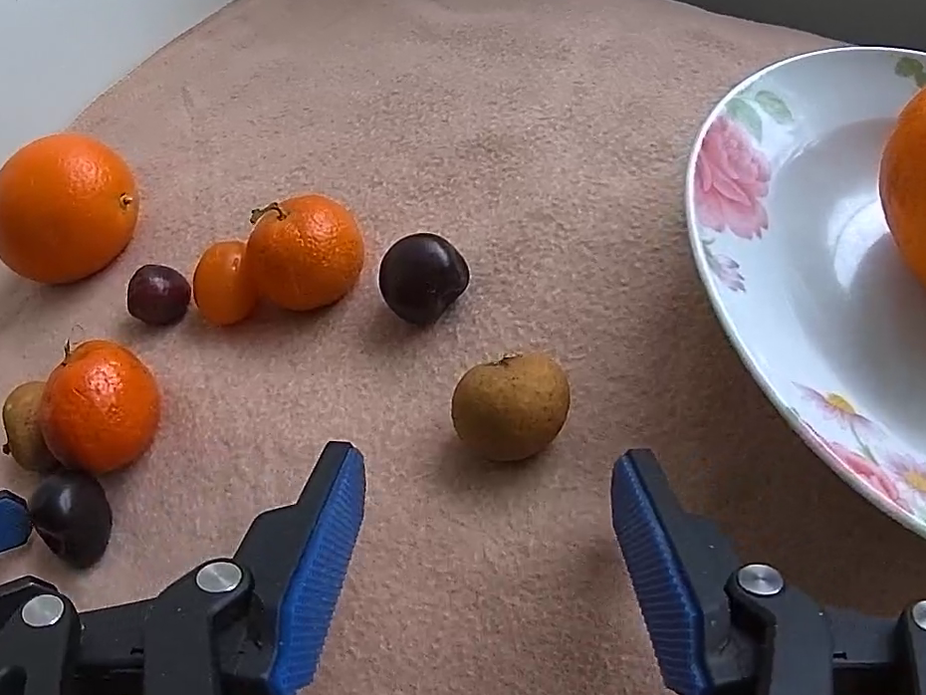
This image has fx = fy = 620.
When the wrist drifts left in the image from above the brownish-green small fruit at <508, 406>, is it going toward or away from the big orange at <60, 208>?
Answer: Toward.
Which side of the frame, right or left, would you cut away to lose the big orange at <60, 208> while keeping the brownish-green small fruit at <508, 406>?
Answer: Left.
